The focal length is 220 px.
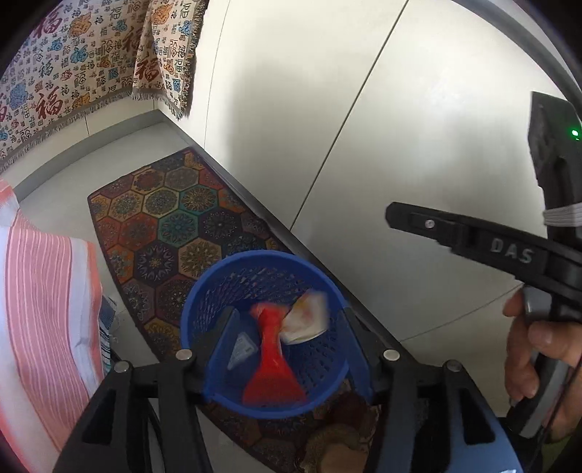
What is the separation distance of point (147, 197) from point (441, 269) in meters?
0.788

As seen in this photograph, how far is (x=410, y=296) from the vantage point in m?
0.368

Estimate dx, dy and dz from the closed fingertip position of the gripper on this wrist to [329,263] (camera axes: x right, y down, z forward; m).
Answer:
(0.096, -0.004, 0.369)

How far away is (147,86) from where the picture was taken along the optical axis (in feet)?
1.773

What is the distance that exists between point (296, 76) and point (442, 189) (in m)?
0.293

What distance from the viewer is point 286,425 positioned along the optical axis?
1.292ft

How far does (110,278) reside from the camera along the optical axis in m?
0.445

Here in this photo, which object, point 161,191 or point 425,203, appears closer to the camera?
point 425,203

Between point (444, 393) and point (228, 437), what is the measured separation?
0.502m

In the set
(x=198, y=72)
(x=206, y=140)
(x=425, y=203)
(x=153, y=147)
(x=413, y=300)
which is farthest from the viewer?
(x=153, y=147)

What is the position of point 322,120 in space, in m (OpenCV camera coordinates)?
(0.058, -0.213, 0.317)

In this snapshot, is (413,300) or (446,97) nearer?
(446,97)

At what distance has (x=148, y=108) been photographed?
0.702 meters

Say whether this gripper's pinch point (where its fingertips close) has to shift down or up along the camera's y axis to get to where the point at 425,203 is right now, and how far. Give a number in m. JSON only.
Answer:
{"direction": "up", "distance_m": 0.102}

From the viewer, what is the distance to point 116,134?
0.674m

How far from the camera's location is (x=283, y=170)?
17.56 inches

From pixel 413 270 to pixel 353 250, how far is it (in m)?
0.126

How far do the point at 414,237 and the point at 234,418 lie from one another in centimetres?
50.6

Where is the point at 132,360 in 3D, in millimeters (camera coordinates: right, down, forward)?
(-352, 250, 371)

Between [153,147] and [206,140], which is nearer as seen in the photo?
[206,140]

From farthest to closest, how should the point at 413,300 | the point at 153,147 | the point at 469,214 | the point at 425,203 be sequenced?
the point at 153,147, the point at 413,300, the point at 425,203, the point at 469,214

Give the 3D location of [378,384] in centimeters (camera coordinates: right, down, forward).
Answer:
(3.2, 4.6, 6.2)

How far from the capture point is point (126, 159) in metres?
0.663

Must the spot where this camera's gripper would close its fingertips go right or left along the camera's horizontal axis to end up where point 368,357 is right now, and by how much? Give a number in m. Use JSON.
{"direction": "right", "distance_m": 0.031}

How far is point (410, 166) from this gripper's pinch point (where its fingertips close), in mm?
263

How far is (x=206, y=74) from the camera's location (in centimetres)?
43.1
